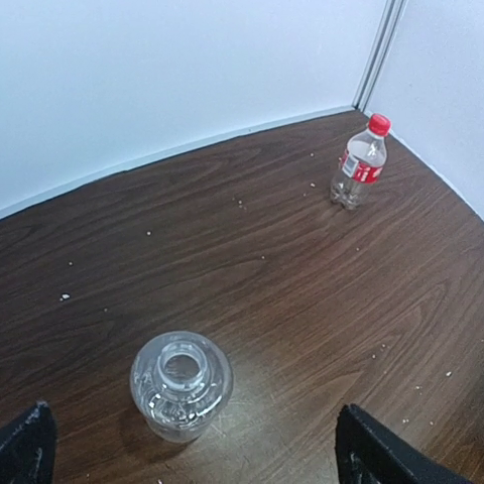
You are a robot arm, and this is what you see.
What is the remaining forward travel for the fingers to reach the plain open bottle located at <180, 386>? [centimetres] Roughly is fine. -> Still 7 cm.
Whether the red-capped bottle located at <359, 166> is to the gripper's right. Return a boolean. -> True
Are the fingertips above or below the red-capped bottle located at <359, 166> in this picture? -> The fingertips appear below the red-capped bottle located at <359, 166> in the picture.
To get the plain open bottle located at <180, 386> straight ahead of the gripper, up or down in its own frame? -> Shift down.
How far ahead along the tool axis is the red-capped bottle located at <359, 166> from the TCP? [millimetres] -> 378 mm from the fingertips.
